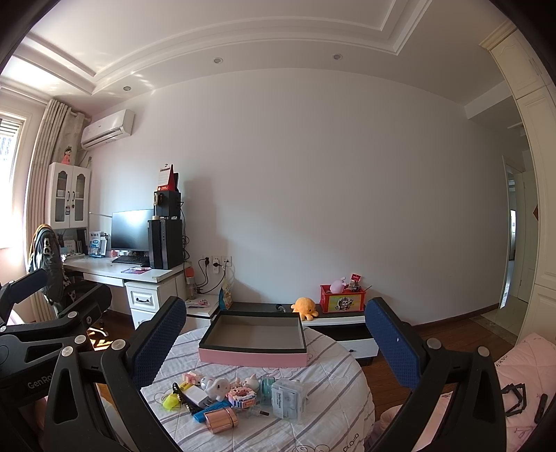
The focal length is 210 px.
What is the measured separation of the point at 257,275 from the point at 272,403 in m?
1.431

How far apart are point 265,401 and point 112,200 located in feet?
7.691

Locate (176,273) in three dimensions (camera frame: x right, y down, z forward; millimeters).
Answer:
(-755, 272, 1512)

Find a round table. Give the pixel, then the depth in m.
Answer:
(333,389), 0.379 m

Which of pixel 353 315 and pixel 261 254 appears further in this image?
pixel 261 254

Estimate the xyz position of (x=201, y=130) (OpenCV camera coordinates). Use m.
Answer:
(-0.661, -0.981, 1.701)

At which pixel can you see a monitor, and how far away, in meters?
[132, 230], 1.603 meters

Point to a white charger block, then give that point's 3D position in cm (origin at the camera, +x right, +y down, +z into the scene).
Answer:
[197, 395], at (-15.8, 32.3, 33.2)

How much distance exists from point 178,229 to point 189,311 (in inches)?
25.48

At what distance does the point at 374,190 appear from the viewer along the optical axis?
165.8cm

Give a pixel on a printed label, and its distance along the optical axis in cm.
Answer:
(278, 402), 30.5 cm

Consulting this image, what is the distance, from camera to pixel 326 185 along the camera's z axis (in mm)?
1677

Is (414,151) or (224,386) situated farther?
(414,151)

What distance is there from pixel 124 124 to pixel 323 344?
249.7 centimetres

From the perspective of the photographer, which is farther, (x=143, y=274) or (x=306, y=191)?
(x=306, y=191)

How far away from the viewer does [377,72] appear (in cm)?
147.4

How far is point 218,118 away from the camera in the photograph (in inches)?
66.45

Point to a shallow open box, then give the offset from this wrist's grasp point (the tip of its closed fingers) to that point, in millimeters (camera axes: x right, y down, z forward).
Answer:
[253, 342], offset (-65, 284, 474)

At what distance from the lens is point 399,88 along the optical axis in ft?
5.117

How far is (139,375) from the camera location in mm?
62

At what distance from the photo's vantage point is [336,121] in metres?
1.641

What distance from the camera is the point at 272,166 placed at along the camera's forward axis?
5.545 feet

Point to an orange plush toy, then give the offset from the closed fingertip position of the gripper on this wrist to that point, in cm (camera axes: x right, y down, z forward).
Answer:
[305, 307], offset (21.5, 44.7, 130.0)
